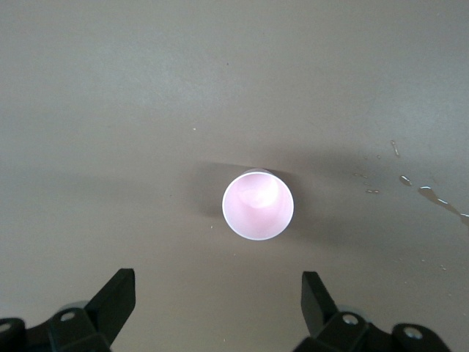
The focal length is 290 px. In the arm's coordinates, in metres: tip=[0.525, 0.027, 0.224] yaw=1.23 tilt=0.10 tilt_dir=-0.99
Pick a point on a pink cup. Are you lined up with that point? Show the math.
Pink cup: pixel (258, 199)
Where the gripper would land: (239, 196)
Offset right in the picture: about 0.025 m
Offset up in the picture: about -0.006 m
Picture right, in the arm's axes = (cos(yaw), sin(yaw)) = (cos(1.23), sin(1.23)) = (0.334, 0.942)
Picture up, in the arm's axes = (-sin(yaw), cos(yaw)) = (-0.942, 0.334)
Move = offset right * picture right + offset up * picture up = 0.025 * (0.334, 0.942) + (-0.006) * (-0.942, 0.334) = (0.014, 0.022) m
Goal = tip + move = (0.525, 0.027) + (0.014, 0.022) = (0.539, 0.049) m
Distance to move = sqrt(0.014^2 + 0.022^2) = 0.026 m
Lined up (within 0.02 m)? 0.026 >= 0.02, so no
